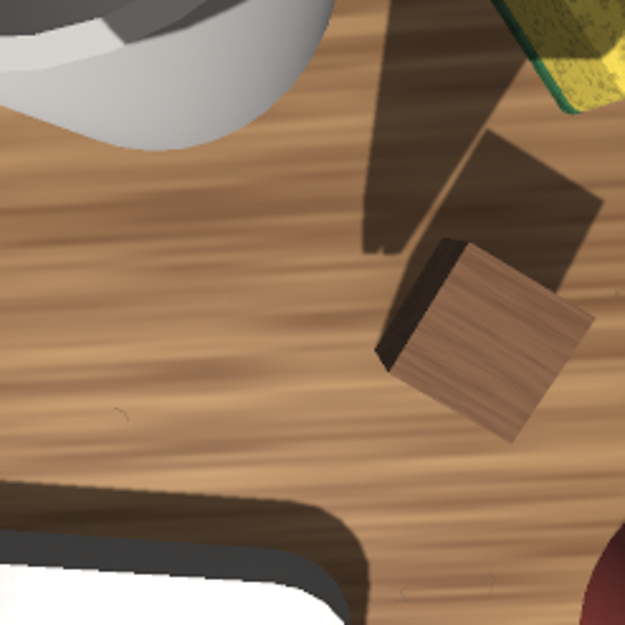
<question>Quick one: the spot at (578, 165) or the block at (482, 337), which is farther out from the camera?</question>
<answer>spot at (578, 165)</answer>
<question>Camera-to-spot at (466, 122) range? In m, please. Just the number.</question>
<answer>0.198</answer>
<question>What's the distance from my viewpoint to the spot at (74, 439)? In m, please. Just the number.</question>
<answer>0.203</answer>
<question>From the viewpoint of this shot, is the spot at (226, 606) under 0.084m away?</question>
<answer>No</answer>
<question>So how far away from us is the spot at (363, 385) in this picture? In m, please. Just the number.</question>
<answer>0.204</answer>
